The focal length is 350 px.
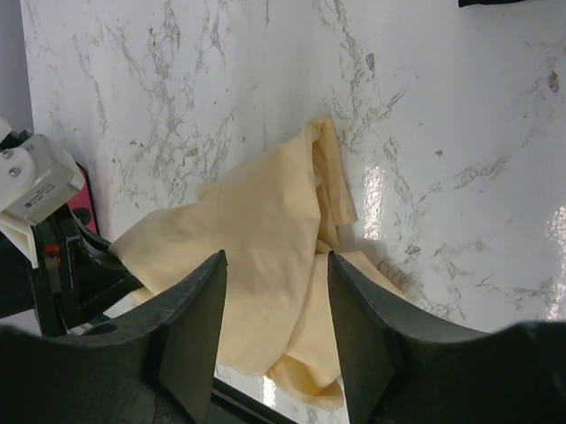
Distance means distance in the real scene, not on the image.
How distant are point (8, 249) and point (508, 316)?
36.1cm

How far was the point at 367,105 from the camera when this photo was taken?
30.0cm

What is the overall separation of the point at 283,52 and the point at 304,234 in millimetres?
180

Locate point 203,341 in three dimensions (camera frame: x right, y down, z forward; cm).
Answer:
(-2.4, 4.0, 10.6)

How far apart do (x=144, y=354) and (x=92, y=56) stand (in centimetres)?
60.4

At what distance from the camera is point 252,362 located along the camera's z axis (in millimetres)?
331

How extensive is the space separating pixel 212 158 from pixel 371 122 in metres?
0.197

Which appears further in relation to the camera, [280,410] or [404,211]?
[280,410]

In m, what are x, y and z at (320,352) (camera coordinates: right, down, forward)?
(0.034, 0.129, 0.319)

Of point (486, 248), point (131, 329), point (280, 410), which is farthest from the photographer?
point (280, 410)

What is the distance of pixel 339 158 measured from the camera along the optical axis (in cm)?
31.9

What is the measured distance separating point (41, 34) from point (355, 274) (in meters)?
0.756

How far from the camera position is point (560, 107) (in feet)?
0.745

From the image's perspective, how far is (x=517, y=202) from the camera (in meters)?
0.248

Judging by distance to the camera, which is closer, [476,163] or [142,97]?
[476,163]

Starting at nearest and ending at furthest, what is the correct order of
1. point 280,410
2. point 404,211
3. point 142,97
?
point 404,211
point 280,410
point 142,97

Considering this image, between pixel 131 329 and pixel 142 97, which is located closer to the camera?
pixel 131 329

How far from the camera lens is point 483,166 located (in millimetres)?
257

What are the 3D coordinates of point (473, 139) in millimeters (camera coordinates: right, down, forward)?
(141, -54, 258)

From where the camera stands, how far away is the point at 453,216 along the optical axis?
27.3cm

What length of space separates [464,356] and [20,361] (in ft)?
0.171

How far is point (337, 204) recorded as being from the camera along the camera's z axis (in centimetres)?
32.3

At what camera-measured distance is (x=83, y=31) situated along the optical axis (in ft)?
1.765
